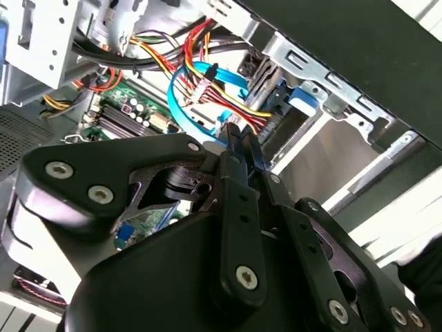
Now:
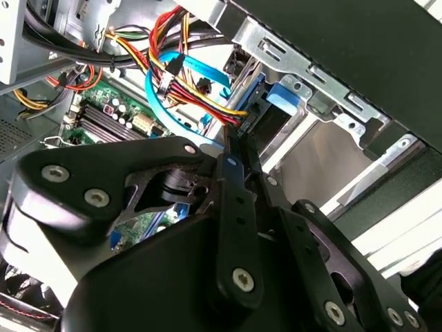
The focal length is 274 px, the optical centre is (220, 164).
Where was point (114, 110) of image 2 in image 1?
[132, 109]
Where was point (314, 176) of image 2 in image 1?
[322, 169]
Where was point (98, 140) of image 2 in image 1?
[114, 138]
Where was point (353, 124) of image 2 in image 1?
[363, 123]
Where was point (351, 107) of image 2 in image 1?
[361, 108]
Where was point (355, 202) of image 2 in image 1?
[363, 190]
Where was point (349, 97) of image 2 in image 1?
[360, 100]
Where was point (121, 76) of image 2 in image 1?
[138, 77]
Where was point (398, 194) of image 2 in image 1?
[401, 182]
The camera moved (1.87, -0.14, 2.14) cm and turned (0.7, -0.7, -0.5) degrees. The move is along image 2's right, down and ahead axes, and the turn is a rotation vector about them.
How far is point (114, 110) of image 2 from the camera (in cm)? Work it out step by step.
Same point in image 1: (132, 109)
Lens distortion: small
Without the rotation = (132, 109) rotated by (-0.7, 0.7, 0.5) degrees = (136, 112)
Disparity in x = 136 - 114 = 22 px
Pixels from centre = 136 - 220 = -84 px
Depth = (focal length * move right - pixels from centre * move ahead) / disparity = (274 * 1.87 - (-84) * 2.14) / 22 = (512.38 - (-179.76)) / 22 = 692.14 / 22 = 31.5 cm
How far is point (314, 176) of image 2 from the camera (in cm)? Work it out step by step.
Same point in image 1: (322, 169)
Lens distortion: small
Without the rotation = (322, 169) rotated by (-0.7, 0.7, 0.5) degrees = (326, 173)
Disparity in x = 326 - 314 = 12 px
Pixels from centre = 326 - 220 = 106 px
Depth = (focal length * move right - pixels from centre * move ahead) / disparity = (274 * 1.87 - 106 * 2.14) / 12 = (512.38 - 226.84) / 12 = 285.54 / 12 = 23.8 cm
